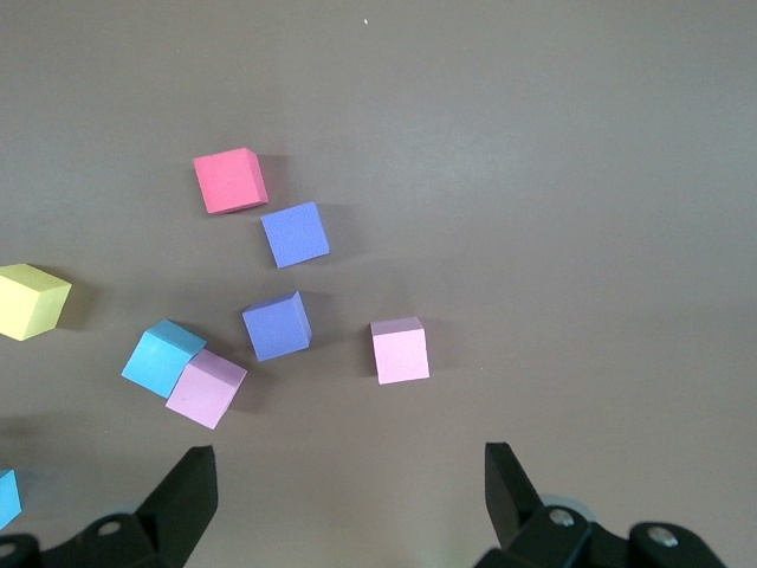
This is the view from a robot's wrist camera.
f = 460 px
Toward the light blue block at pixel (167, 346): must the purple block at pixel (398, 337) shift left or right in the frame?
left
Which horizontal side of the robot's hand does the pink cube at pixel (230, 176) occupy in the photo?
left
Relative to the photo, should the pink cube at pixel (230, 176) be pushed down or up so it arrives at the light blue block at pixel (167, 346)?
down
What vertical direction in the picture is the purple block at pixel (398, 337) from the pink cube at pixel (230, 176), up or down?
down
